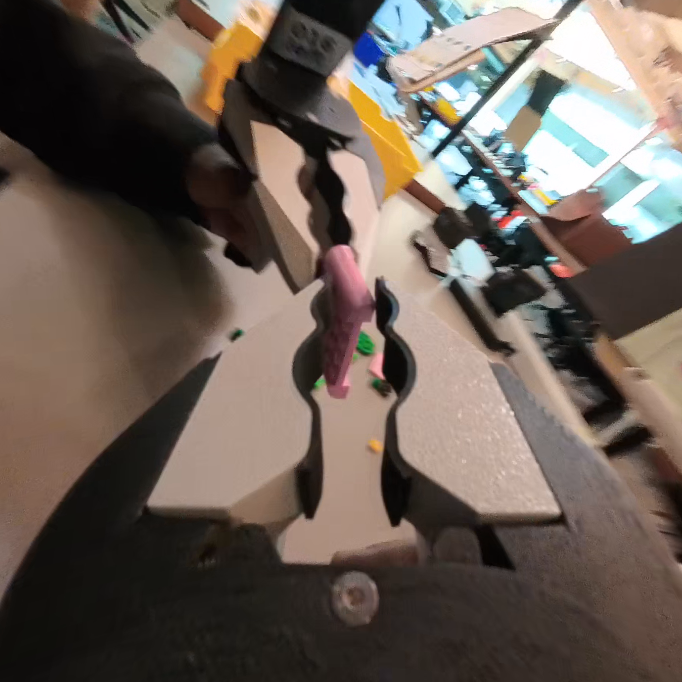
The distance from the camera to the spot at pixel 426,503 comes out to 7 centimeters.
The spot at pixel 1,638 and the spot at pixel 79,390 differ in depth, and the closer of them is the spot at pixel 1,638.
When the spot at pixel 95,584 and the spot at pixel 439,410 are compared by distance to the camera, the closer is the spot at pixel 95,584.
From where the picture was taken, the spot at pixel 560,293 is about 199 centimeters away.
